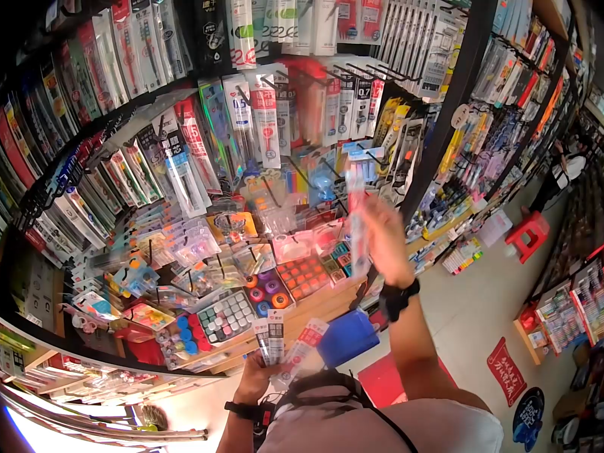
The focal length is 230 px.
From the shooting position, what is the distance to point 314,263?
83.3 cm

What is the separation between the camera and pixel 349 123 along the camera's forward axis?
46.4 centimetres

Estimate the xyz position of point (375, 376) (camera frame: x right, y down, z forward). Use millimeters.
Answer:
(482, 1016, 1288)

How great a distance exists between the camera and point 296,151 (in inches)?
20.16

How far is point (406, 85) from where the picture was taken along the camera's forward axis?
1.172 feet

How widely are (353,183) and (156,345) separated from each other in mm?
844

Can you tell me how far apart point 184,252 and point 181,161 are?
0.562 ft

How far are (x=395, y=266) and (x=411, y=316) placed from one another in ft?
0.32

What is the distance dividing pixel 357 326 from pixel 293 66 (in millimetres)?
1238

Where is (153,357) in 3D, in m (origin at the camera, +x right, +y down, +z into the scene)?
(-0.546, 0.455, 0.611)

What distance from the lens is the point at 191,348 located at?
64.3 cm

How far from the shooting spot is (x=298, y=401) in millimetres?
439

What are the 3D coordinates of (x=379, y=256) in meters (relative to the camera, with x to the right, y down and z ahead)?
(0.128, 0.049, 0.367)

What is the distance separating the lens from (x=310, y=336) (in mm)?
479

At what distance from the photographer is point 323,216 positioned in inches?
22.99

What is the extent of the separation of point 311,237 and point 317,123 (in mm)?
275

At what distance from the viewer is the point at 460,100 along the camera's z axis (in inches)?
10.55

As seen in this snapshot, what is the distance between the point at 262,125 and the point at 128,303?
0.51 meters
